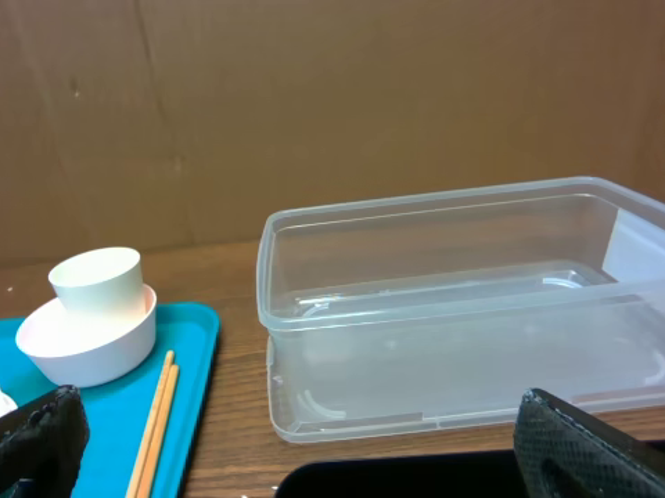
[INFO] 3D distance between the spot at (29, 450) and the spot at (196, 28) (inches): 21
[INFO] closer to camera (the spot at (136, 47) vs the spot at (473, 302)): spot at (473, 302)
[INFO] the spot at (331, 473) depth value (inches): 10
